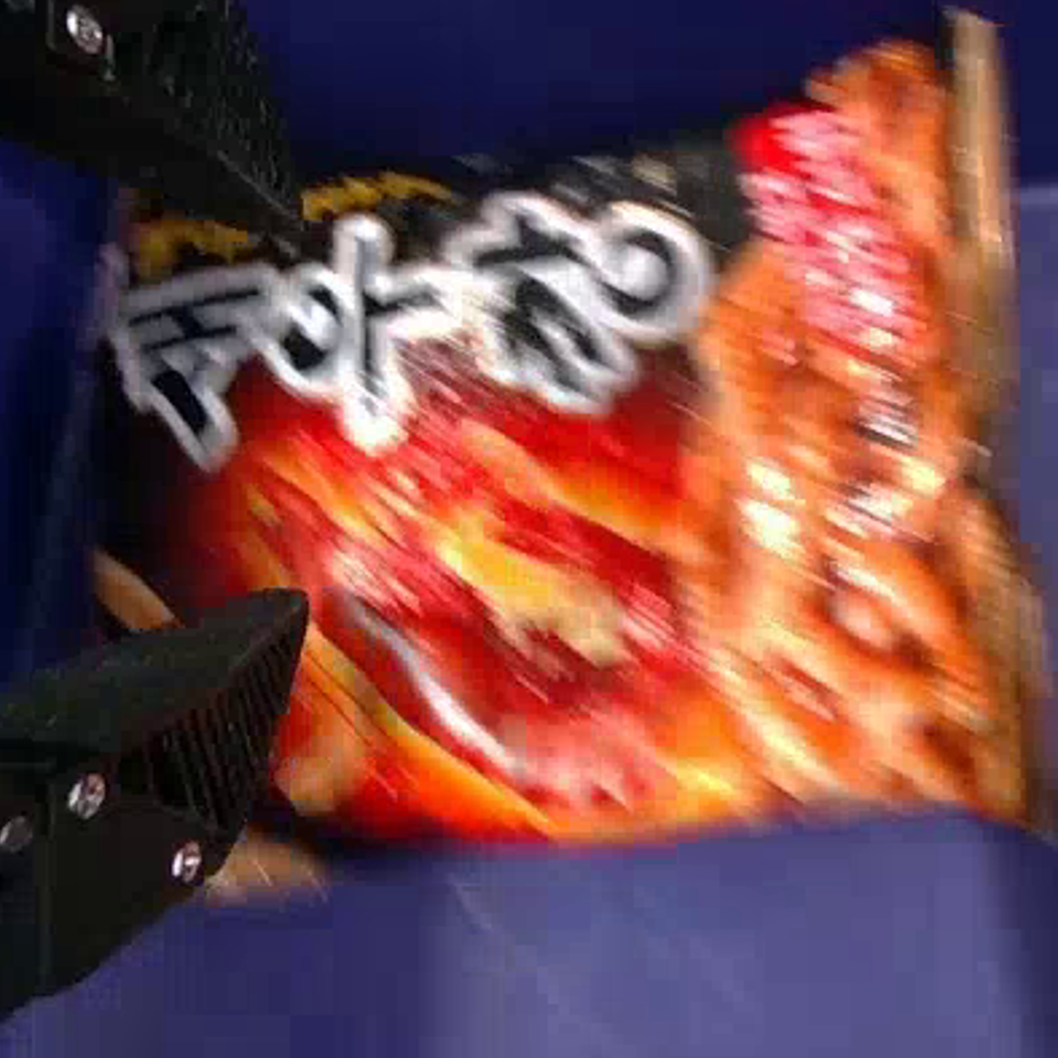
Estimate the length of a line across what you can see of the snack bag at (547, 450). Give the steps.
True size: about 19.4 cm
Opposite edges: (119, 480), (993, 419)
Size in the image = sqrt((993 - 119)^2 + (480 - 419)^2) = 876 px
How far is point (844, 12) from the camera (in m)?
0.215
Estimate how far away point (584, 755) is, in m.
0.209
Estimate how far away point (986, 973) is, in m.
0.209
